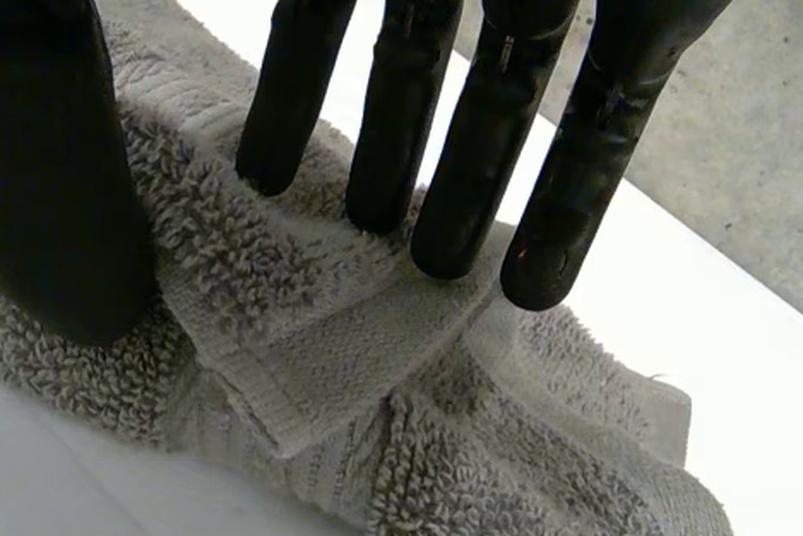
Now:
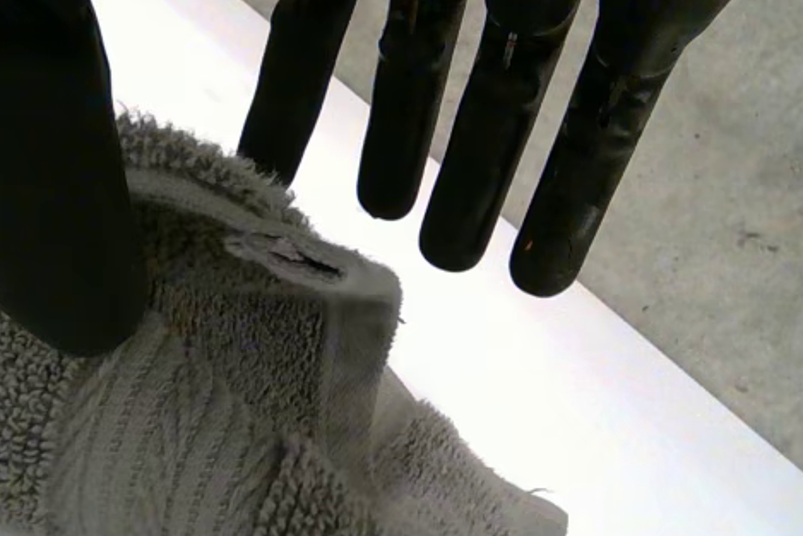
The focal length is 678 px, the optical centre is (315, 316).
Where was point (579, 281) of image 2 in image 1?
[657, 202]
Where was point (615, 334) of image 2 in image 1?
[698, 253]
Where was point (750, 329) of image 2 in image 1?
out of view
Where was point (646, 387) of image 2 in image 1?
[735, 302]
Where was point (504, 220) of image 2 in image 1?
hidden
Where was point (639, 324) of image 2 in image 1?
[721, 243]
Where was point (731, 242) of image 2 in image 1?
out of view
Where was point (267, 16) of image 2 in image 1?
out of view
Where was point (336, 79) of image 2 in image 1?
hidden
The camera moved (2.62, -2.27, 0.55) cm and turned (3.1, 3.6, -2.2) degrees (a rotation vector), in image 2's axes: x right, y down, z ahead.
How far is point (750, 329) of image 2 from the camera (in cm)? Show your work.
Match in image 1: out of view, so can't triangulate
Depth ≈ 51.8 cm
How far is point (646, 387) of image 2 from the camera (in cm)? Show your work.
Match in image 1: (735, 302)
Lens distortion: small
With the camera's turn undone = (735, 302) rotated by (-3.1, -3.6, 2.2) degrees = (678, 353)
Shift in y = 353 − 387 = -34 px
Pixels from centre = 353 − 316 = 37 px
Depth = (focal length × move down − pixels from centre × move ahead) / shift = (678 × (-2.27) − 37 × 0.55) / (-34) = (-1539.06 − 20.35) / (-34) = -1559.41 / (-34) = 45.9 cm
